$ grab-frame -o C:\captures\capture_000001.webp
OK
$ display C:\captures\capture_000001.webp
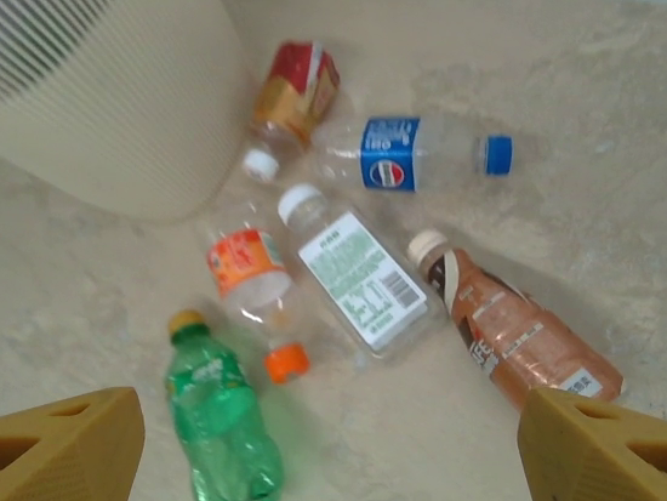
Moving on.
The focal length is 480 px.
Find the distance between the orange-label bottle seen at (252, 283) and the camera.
approximately 358 millimetres
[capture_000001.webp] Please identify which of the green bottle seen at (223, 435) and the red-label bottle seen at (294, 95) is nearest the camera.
the green bottle
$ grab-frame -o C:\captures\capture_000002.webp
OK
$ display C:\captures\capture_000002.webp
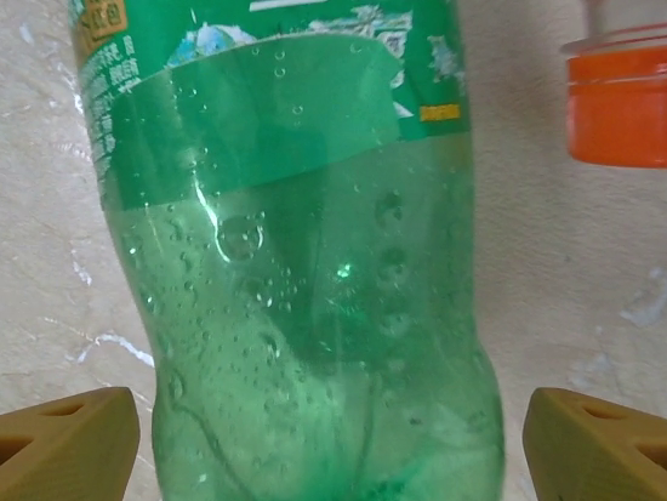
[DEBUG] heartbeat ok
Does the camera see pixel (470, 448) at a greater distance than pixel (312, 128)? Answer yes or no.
yes
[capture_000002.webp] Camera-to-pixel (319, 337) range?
approximately 67 millimetres
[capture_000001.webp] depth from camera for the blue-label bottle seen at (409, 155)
approximately 362 millimetres
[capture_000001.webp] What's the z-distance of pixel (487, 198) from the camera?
approximately 391 millimetres
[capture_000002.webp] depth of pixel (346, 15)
approximately 56 millimetres
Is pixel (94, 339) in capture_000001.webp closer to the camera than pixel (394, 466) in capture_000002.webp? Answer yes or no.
no
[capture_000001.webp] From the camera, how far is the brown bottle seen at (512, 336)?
approximately 292 millimetres
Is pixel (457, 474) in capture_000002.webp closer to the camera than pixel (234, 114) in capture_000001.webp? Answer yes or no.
yes
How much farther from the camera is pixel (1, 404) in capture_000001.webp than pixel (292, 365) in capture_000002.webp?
375 millimetres
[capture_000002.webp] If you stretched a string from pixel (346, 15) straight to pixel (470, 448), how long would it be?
approximately 69 millimetres
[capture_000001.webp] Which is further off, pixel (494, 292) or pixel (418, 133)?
pixel (418, 133)
